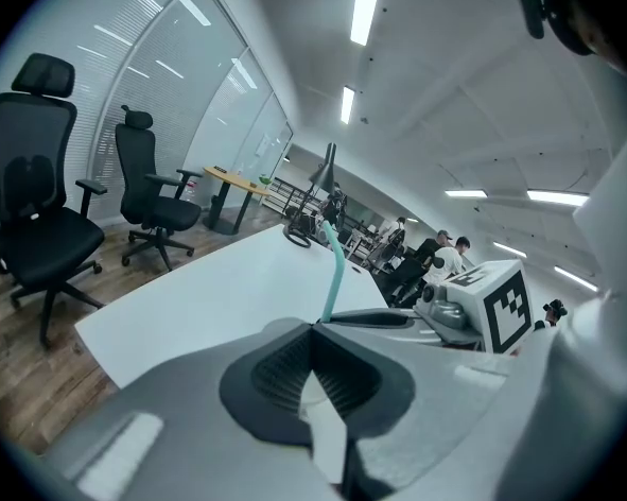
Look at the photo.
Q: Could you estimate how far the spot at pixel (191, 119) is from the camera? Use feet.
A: Approx. 3.8 feet
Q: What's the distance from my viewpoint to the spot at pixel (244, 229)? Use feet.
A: Approx. 8.2 feet
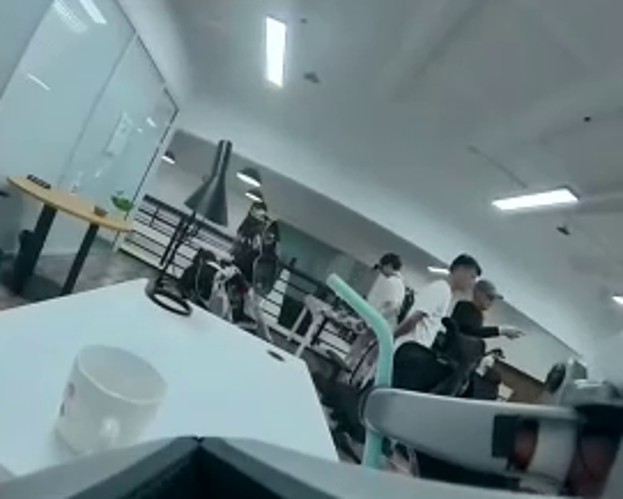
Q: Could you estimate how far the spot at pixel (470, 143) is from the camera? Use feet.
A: Approx. 14.8 feet
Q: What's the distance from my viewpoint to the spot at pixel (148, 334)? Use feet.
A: Approx. 2.1 feet
